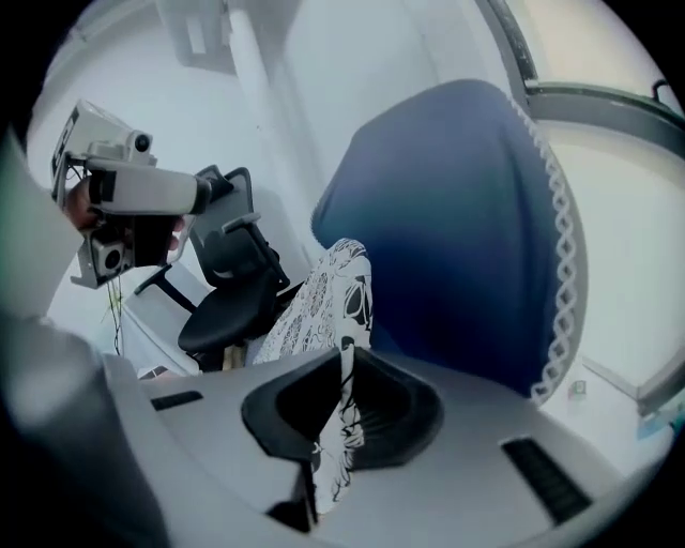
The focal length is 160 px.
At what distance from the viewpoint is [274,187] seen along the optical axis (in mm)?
970

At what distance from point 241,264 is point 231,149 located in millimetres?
748

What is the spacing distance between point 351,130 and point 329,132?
13.5 cm

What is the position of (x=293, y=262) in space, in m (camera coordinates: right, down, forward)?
(-0.374, -0.057, 1.122)

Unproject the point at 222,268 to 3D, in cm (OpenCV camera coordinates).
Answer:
(-72.2, -1.5, 80.8)

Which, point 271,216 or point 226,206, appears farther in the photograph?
point 271,216

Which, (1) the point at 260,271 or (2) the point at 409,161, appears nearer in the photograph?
(2) the point at 409,161

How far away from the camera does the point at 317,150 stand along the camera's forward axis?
26.34 inches

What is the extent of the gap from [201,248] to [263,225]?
16.70 inches

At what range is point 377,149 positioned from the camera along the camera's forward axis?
0.208m

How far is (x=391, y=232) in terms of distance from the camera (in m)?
0.210

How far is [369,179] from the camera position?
0.230 metres

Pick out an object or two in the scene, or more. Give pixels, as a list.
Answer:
- cushion (322,305)

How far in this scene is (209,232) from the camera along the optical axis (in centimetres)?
74.4

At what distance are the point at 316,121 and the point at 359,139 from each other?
0.535 metres

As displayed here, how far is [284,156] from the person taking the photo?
2.006 ft

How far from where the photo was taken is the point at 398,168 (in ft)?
0.596

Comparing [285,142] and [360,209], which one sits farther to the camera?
[285,142]
